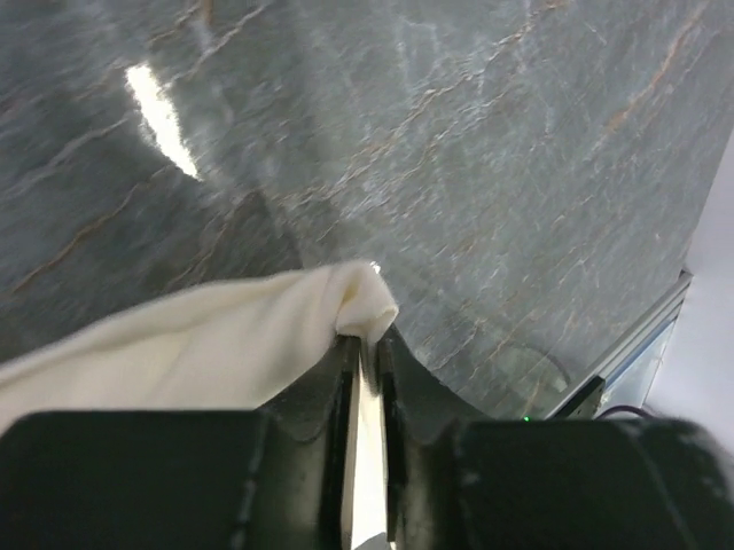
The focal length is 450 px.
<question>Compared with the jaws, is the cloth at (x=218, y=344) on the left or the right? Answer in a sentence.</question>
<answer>Relative to my fingers, the cloth at (x=218, y=344) is on my left.</answer>
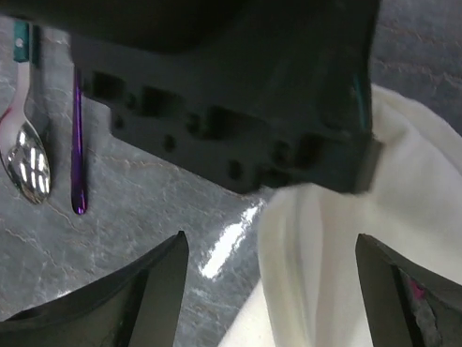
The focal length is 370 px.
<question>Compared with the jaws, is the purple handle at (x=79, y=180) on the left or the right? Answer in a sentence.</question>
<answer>Relative to my fingers, the purple handle at (x=79, y=180) is on my left.</answer>
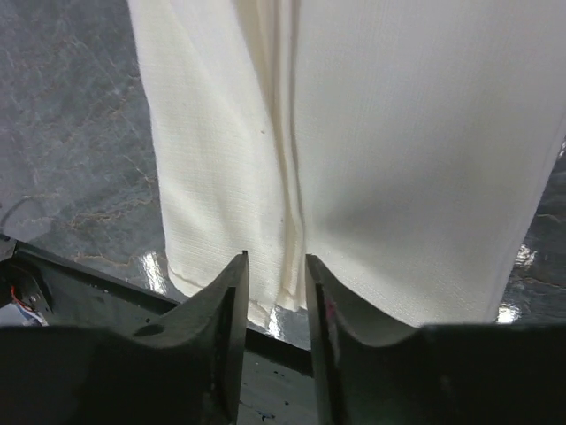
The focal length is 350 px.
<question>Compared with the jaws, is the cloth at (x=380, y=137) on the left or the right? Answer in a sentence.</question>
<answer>Relative to my fingers, the cloth at (x=380, y=137) is on my right.</answer>
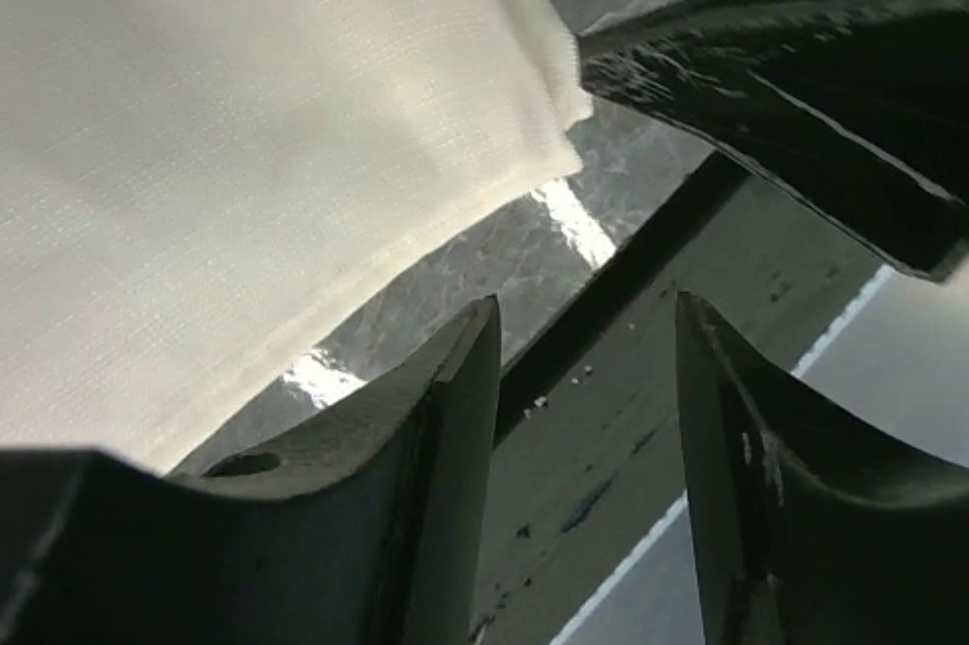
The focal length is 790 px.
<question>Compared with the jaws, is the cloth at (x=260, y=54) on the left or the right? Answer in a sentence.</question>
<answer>Relative to my fingers, the cloth at (x=260, y=54) is on my left.</answer>
